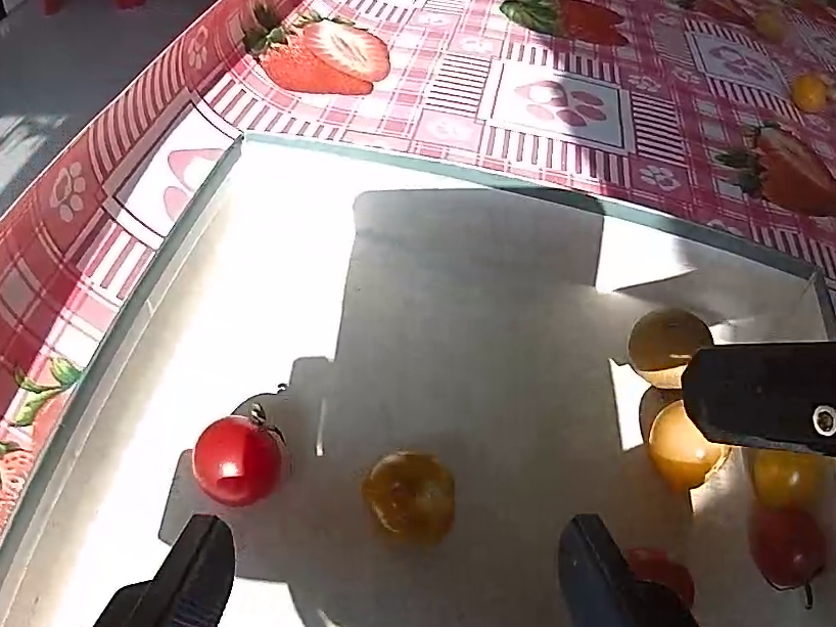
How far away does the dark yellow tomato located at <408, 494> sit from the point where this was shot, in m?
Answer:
~0.147 m
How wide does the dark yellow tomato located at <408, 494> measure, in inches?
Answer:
~0.9 in
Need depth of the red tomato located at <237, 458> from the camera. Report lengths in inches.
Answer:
~6.0 in
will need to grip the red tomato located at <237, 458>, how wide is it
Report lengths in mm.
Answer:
~23 mm
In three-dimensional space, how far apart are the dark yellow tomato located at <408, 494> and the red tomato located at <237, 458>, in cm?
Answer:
~4.3 cm
